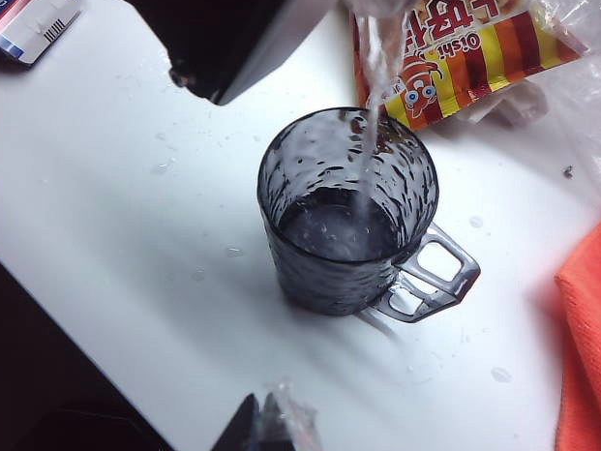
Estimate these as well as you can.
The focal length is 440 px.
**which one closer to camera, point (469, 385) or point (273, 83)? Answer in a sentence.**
Between point (469, 385) and point (273, 83), the one more in the foreground is point (469, 385).

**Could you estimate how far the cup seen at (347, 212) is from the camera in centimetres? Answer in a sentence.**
The camera is separated from the cup seen at (347, 212) by 27.2 cm.

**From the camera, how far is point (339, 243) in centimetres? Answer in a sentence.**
In camera coordinates, point (339, 243) has a depth of 27.1 cm.

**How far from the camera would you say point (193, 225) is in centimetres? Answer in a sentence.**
Relative to the camera, point (193, 225) sits at a depth of 28.5 cm.

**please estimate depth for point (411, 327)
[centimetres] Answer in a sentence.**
The estimated depth of point (411, 327) from the camera is 25.7 cm.

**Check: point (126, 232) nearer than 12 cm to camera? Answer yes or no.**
No.

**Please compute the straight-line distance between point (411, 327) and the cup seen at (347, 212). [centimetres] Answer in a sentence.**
As the crow flies, point (411, 327) to the cup seen at (347, 212) is 7.8 cm.

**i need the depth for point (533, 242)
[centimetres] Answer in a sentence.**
As far as I can tell, point (533, 242) is 27.9 cm from the camera.

